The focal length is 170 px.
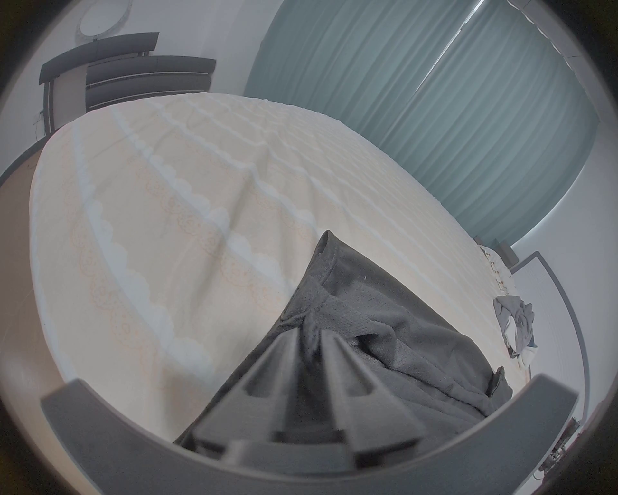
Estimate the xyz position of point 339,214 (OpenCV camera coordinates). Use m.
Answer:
(0.041, -0.043, 0.211)

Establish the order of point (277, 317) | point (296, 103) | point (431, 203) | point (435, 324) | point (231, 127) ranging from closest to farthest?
1. point (277, 317)
2. point (435, 324)
3. point (231, 127)
4. point (431, 203)
5. point (296, 103)

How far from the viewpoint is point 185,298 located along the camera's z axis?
83 millimetres

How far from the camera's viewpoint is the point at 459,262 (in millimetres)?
387

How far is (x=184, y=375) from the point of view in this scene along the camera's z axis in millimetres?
60

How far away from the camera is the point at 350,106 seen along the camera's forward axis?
1162 mm

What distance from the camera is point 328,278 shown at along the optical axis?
0.134 metres

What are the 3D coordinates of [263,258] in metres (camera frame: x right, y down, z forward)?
(-0.035, 0.009, 0.126)

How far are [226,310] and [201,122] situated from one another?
29.4cm

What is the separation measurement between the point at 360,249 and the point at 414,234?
191 millimetres

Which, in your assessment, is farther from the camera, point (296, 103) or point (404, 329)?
point (296, 103)

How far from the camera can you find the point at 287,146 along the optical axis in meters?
0.274

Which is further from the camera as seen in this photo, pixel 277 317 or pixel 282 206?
pixel 282 206

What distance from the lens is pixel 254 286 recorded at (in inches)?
4.36

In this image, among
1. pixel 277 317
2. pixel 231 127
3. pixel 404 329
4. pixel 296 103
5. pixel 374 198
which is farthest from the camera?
pixel 296 103

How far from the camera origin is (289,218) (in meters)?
0.164

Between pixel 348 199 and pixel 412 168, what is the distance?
4.631 ft

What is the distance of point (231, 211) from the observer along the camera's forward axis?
134mm

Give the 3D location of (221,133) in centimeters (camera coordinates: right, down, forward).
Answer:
(-13.2, -17.3, 20.7)

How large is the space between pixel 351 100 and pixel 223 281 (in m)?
1.705

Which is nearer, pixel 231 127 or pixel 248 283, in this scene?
pixel 248 283

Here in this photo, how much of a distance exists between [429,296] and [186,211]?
0.988 ft

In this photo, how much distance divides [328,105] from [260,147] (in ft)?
5.079
